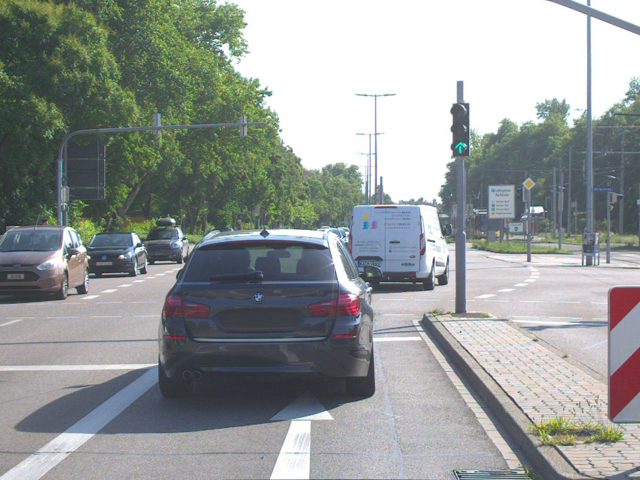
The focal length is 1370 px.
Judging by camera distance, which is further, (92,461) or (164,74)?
(164,74)

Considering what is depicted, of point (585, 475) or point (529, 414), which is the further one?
point (529, 414)

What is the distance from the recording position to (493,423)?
1044cm

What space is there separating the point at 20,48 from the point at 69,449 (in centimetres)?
4831

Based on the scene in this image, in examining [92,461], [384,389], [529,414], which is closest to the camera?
[92,461]

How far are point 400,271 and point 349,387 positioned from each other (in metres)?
18.9

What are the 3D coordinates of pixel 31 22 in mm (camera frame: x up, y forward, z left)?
(8789, 55709, 11728)

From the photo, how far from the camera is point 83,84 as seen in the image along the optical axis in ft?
182

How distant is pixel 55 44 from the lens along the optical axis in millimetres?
62616

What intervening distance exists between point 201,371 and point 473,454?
2.62 meters

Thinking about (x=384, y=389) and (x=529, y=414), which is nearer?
(x=529, y=414)

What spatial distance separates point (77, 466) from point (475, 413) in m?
3.67

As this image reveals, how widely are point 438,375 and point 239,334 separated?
3.48 metres

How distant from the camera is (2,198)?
191 feet

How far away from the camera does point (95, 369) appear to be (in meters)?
14.6

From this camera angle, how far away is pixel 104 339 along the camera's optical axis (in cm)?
1842

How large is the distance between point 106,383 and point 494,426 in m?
4.58

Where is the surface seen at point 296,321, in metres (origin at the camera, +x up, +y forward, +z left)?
(-0.64, 10.82, 0.18)

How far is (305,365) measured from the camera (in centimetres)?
1067

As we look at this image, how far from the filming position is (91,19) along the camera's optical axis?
58080 mm

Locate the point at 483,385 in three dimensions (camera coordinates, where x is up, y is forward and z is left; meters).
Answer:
(-1.32, 12.58, -1.49)

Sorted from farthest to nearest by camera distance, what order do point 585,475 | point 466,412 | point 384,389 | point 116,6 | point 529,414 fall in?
point 116,6 > point 384,389 > point 466,412 > point 529,414 > point 585,475

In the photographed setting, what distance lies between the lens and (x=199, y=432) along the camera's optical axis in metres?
10.2
